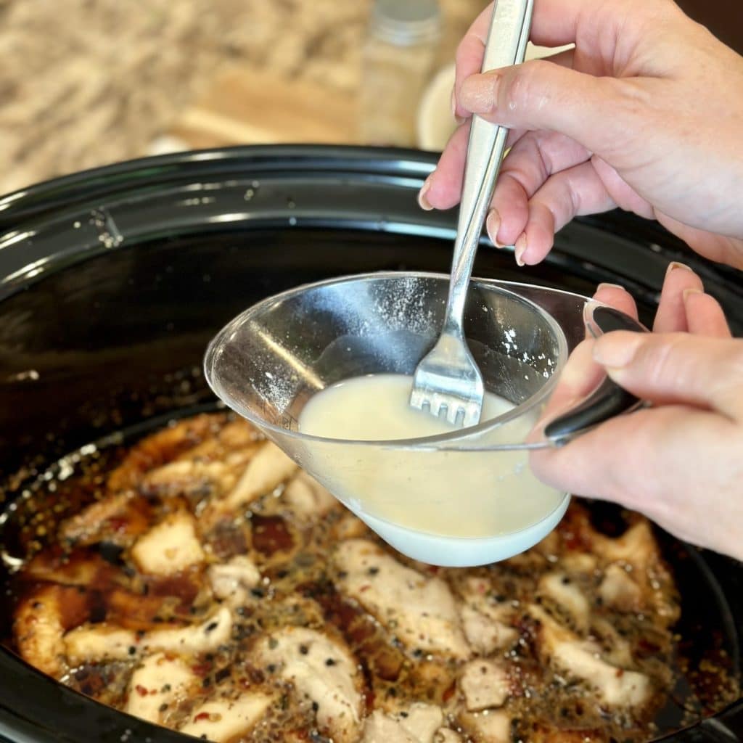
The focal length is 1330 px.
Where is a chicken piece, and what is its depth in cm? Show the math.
Pixel: (146, 642)
Opposite edges: (65, 648), (230, 630)
Span in the image = sqrt((230 - 65)^2 + (648 - 630)^2) = 166 px
Real span ≈ 6.1 cm
Depth = focal length * real span / span in the image = 1330 * 6.1 / 166 = 48.9 cm
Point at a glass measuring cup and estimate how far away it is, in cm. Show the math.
Pixel: (425, 471)
Opposite edges: (220, 334), (567, 498)
Span in the image = sqrt((567 - 220)^2 + (498 - 334)^2) = 384 px
Real span ≈ 13.1 cm
Depth = focal length * real span / span in the image = 1330 * 13.1 / 384 = 45.4 cm
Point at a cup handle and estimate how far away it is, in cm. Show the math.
Pixel: (604, 392)
Opposite edges: (566, 442), (621, 312)
Span in the image = sqrt((621 - 566)^2 + (442 - 312)^2) = 141 px
Real span ≈ 4.1 cm
Depth = focal length * real span / span in the image = 1330 * 4.1 / 141 = 38.7 cm
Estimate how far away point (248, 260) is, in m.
0.557
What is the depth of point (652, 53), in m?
0.457
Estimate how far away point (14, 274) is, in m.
0.505
